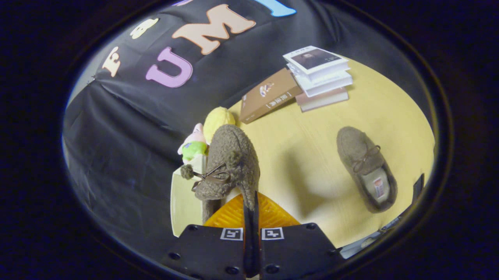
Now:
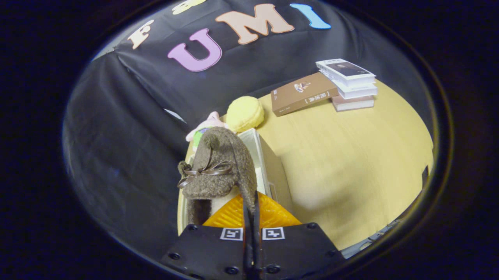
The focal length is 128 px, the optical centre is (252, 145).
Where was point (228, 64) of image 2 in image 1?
[202, 75]
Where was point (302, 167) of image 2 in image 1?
[264, 175]
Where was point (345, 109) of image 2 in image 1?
[312, 107]
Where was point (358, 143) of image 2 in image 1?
[323, 147]
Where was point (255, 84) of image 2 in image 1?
[232, 89]
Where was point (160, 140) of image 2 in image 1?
[160, 155]
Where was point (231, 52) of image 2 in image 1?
[200, 63]
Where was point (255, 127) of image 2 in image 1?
hidden
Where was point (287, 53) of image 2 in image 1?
[255, 51]
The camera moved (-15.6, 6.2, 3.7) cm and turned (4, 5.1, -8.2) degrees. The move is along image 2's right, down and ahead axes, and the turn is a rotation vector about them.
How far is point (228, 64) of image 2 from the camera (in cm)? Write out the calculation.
Match in image 1: (202, 75)
Lens distortion: too large to triangulate
Depth by eye: about 59.5 cm
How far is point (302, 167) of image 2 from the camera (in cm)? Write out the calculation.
Match in image 1: (264, 175)
Lens distortion: too large to triangulate
Depth by eye: about 34.0 cm
